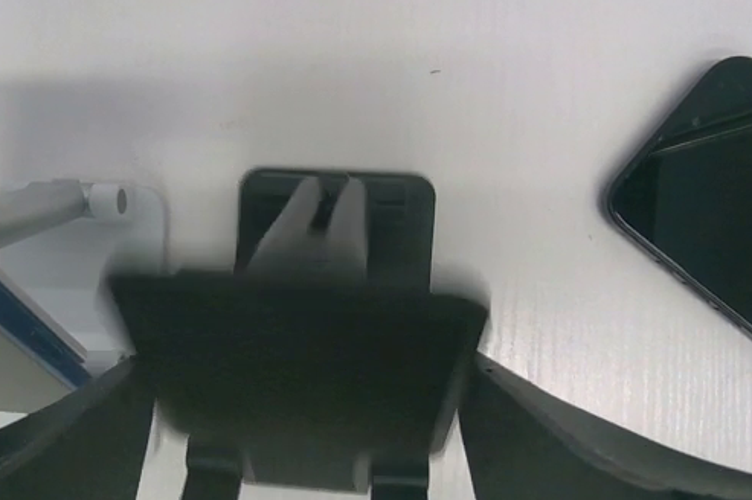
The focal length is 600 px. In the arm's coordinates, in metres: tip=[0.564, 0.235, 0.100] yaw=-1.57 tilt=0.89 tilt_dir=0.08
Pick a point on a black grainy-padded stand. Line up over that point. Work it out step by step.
Black grainy-padded stand: pixel (308, 369)
Going straight down, the gripper lands at: (302, 364)
Error right in the picture ≈ 0.004 m
Error up in the picture ≈ 0.002 m
Picture right, in the arm's axes = (cos(yaw), sin(yaw)) = (cos(-1.57), sin(-1.57)) = (0.001, -1.000)
Picture up, in the arm's axes = (-sin(yaw), cos(yaw)) = (1.000, 0.001)
Move = error right · picture right + error up · picture up = 0.004 · (0.001, -1.000) + 0.002 · (1.000, 0.001) = (0.002, -0.004) m
New position = tip + move = (0.564, 0.235) + (0.002, -0.004) = (0.566, 0.231) m
Distance to move = √(0.002² + (-0.004)²) = 0.004 m
Lined up before the move (within 0.02 m)? 0.004 < 0.02, so yes
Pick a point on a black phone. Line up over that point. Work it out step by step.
Black phone: pixel (705, 198)
Going straight down, the gripper lands at: (302, 364)
Error right in the picture ≈ 0.133 m
Error up in the picture ≈ 0.051 m
Picture right, in the arm's axes = (cos(yaw), sin(yaw)) = (cos(-1.57), sin(-1.57)) = (0.001, -1.000)
Picture up, in the arm's axes = (-sin(yaw), cos(yaw)) = (1.000, 0.001)
Move = error right · picture right + error up · picture up = 0.133 · (0.001, -1.000) + 0.051 · (1.000, 0.001) = (0.051, -0.133) m
New position = tip + move = (0.564, 0.235) + (0.051, -0.133) = (0.615, 0.102) m
Distance to move = √(0.051² + (-0.133)²) = 0.142 m
Lined up before the move (within 0.02 m)? 0.142 ≥ 0.02, so no
